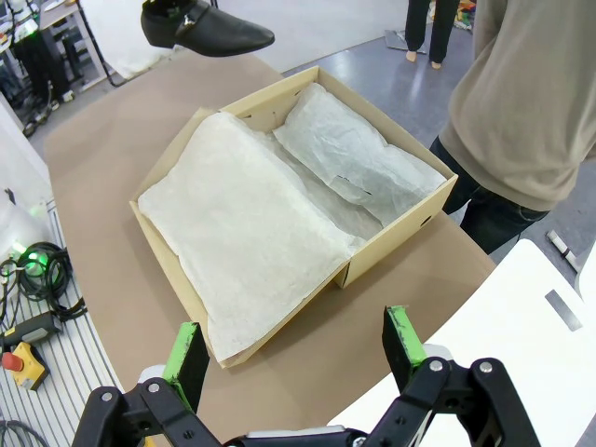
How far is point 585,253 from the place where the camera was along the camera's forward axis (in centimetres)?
132.3

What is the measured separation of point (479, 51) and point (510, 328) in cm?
48.7

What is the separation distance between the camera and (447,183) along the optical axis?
0.444m

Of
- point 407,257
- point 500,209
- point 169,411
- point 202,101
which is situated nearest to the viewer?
point 169,411

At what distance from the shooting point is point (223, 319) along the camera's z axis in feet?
1.499

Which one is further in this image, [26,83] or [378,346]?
[26,83]

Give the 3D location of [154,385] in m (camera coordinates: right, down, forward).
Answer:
(-0.045, 0.048, 0.091)

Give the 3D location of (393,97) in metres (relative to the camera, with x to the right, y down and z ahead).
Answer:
(0.625, -0.885, 2.051)

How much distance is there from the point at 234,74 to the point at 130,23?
78.73 inches

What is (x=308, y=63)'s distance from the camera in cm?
228.3

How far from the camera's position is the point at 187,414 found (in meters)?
0.079

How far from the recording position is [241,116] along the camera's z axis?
0.551 meters

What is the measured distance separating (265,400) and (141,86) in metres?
0.808

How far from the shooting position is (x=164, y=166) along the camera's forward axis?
53.4 centimetres

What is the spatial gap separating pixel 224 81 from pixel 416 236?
1.879 feet

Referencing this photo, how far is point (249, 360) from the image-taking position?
0.449 metres

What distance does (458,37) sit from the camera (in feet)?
8.336

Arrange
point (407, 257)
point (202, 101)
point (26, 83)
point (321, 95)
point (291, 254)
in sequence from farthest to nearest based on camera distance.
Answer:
point (26, 83)
point (202, 101)
point (321, 95)
point (407, 257)
point (291, 254)

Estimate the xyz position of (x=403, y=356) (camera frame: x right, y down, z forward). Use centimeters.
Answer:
(3.6, 4.3, 10.7)

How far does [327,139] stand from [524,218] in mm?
465

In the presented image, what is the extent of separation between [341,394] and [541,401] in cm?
29.2

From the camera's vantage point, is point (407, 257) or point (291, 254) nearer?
point (291, 254)

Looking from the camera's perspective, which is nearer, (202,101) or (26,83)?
(202,101)
